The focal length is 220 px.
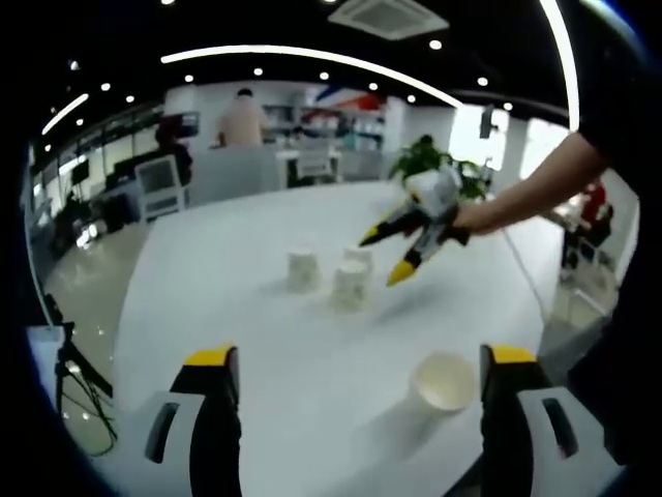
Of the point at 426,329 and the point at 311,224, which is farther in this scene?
the point at 311,224

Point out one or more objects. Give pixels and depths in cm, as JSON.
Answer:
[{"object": "round white table", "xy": [228, 312], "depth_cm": 35.5}, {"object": "potted plant", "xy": [419, 161], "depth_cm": 71.8}, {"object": "lone cup", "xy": [442, 383], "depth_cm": 18.5}]

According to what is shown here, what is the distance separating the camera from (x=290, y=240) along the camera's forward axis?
2.000ft

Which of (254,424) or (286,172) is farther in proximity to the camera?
(286,172)

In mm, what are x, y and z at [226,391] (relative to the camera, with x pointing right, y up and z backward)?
(-51, -54, -64)

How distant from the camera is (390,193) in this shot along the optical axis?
1188 mm

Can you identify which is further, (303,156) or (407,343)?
(303,156)

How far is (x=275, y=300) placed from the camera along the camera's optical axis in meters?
0.401

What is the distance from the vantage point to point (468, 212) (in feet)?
1.084

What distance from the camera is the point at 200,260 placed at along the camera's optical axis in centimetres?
48.3

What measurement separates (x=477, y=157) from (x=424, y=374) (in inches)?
229.83

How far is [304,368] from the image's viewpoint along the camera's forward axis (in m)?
0.287

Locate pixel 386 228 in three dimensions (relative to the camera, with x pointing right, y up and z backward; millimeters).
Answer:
(56, 49, -398)

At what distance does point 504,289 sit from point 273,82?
5535 millimetres

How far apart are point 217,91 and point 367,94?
3825 millimetres

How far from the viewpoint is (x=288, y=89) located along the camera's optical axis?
3.854 metres

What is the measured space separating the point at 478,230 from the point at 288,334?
0.362m

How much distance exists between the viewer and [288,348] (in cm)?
31.3
